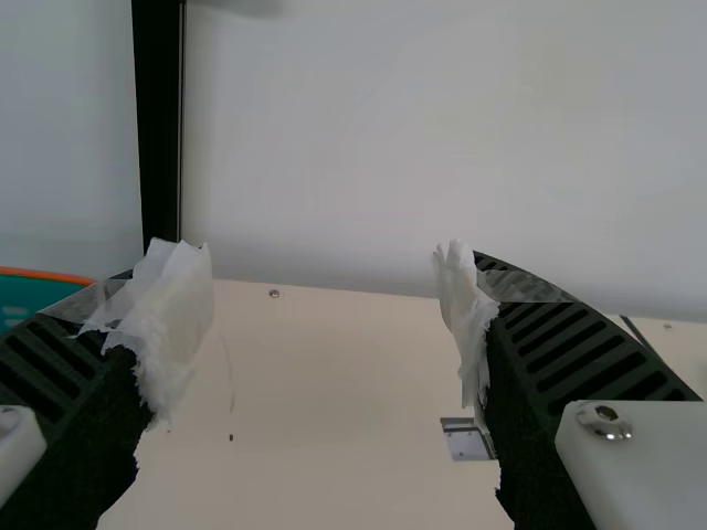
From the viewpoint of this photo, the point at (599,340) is 86 millimetres away.
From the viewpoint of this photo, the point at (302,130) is 526 millimetres away.
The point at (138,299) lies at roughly 99 millimetres from the camera.
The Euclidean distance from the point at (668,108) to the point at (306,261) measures 518 millimetres.
